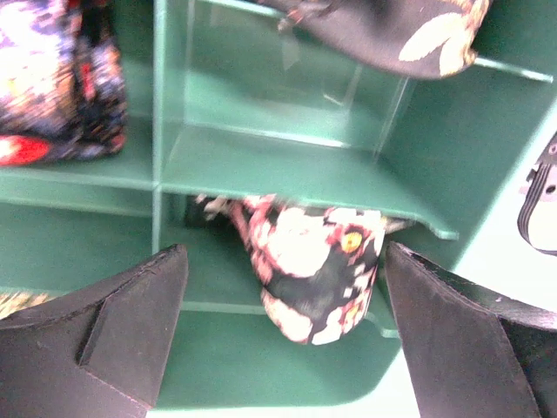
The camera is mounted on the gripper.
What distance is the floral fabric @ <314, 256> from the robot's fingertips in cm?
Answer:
1.8 cm
